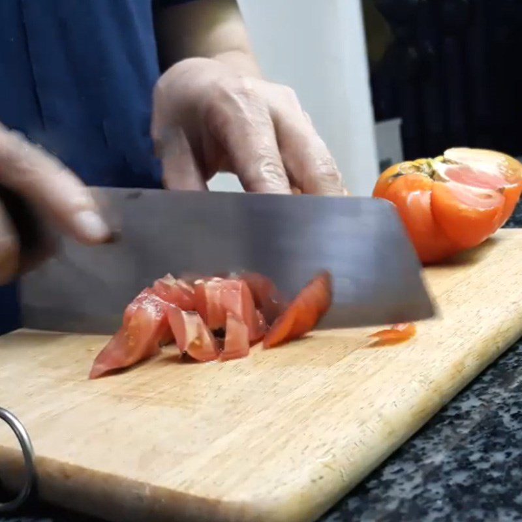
**Is it the cleaver knife at [226, 249] or the surface at [435, 397] that's farther from the camera?**
The cleaver knife at [226, 249].

**depth of the small tomato scrap at [395, 333]
No need to be exact. Spell it out.**
Twenty-three inches.

**So which is further, the surface at [203, 76] or the surface at [38, 354]?**
The surface at [203, 76].

**How distant is the surface at [203, 76] from the chopped tomato pile at [212, 320]? No need to be exact. Spell it out.**
Seven inches.

**What distance is the chopped tomato pile at [212, 320] from the camera at? No need to be exact. Spell it out.**
Twenty-four inches.

